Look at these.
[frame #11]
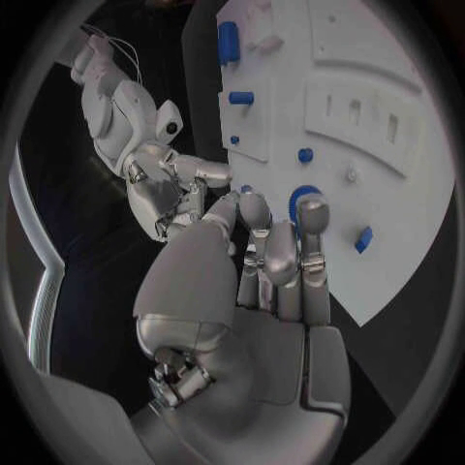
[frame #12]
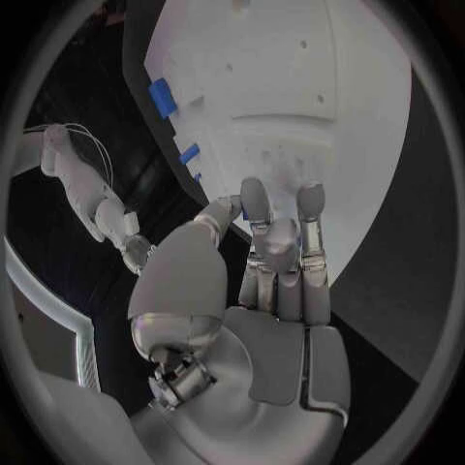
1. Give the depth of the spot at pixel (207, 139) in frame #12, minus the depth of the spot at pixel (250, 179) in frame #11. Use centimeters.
-7.6 cm
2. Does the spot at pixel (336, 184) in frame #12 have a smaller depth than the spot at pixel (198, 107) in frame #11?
yes
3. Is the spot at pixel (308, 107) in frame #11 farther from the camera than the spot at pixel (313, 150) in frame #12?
yes
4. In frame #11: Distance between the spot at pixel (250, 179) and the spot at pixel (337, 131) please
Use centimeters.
18.9 cm
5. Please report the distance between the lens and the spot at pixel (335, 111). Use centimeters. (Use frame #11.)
8.3 cm
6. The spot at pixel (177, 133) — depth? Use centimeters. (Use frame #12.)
27.5 cm
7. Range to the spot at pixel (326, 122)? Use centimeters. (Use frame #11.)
9.8 cm
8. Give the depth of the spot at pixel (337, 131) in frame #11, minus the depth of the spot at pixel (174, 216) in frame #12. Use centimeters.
-125.4 cm
